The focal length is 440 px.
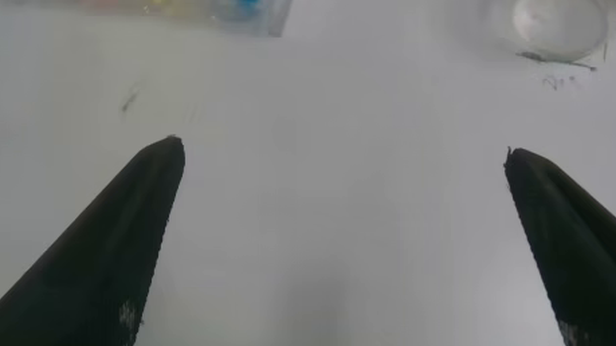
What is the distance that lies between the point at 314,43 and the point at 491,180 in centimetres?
16.2

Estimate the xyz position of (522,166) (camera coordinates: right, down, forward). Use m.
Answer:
(0.055, -0.002, 0.111)

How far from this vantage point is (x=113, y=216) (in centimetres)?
8.9

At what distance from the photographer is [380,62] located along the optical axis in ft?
1.053

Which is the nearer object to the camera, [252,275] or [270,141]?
[252,275]

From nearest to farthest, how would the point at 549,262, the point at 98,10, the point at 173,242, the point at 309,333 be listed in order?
the point at 549,262 < the point at 309,333 < the point at 173,242 < the point at 98,10

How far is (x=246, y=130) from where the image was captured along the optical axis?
311 mm

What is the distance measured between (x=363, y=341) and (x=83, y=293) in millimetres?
207

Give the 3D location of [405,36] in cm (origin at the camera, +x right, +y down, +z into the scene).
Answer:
(7.3, -10.2, 32.7)

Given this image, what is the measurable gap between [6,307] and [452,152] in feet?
0.870

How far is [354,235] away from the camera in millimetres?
275

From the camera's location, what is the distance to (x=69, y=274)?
0.076 meters

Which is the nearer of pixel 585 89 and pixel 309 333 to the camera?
pixel 309 333

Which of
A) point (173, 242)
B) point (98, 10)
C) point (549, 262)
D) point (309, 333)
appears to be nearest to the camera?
point (549, 262)

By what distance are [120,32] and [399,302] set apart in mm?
301

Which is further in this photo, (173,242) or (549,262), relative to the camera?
(173,242)

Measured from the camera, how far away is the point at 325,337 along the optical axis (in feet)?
0.836

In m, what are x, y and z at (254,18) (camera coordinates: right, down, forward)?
(-0.043, -0.123, 0.347)

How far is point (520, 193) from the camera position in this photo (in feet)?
0.372

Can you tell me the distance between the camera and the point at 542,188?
0.101m

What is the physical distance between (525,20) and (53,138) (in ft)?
1.193

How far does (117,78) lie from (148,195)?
28.1 cm

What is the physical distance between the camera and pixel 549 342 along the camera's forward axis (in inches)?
9.49
